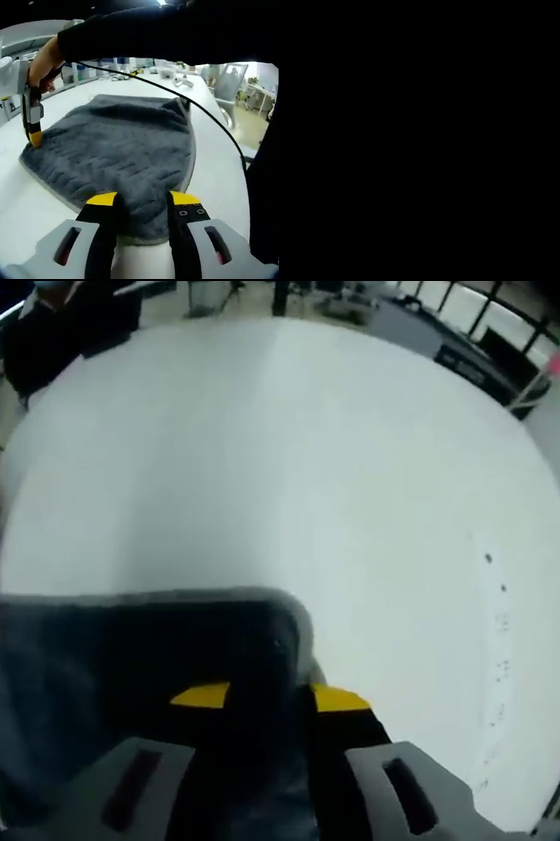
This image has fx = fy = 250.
**Question:** depth from camera for point [137, 594]
**Answer:** 12.6 cm

**Question:** How far away from the viewer does point [427, 432] sit?
**Answer:** 21.8 cm

**Question:** Point [324, 424] is how far from the camera?
**Answer:** 19.2 cm

**Question:** From where this photo was taken, how far away is point [317, 657]?
**Answer:** 13.1 cm

